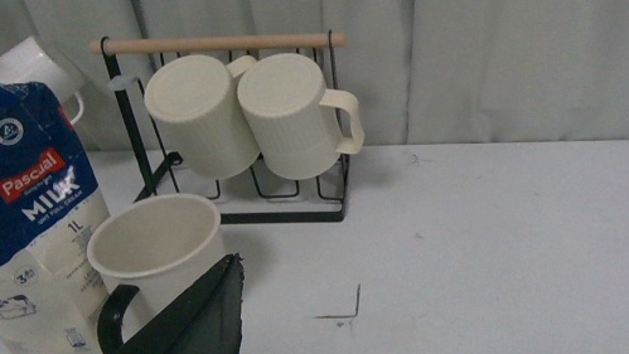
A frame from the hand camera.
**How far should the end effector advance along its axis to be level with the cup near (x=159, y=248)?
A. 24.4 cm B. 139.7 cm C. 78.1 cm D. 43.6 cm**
A. 24.4 cm

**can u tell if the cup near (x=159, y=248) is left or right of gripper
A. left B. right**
A. left

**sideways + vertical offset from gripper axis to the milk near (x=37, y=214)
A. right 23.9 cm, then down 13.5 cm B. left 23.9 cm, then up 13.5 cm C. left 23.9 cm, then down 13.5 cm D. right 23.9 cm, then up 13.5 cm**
C. left 23.9 cm, then down 13.5 cm

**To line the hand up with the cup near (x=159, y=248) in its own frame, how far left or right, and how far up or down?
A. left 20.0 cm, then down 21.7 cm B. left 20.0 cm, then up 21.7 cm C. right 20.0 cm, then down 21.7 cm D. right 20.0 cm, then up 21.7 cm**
A. left 20.0 cm, then down 21.7 cm

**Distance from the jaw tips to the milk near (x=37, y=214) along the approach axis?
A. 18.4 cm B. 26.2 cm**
A. 18.4 cm

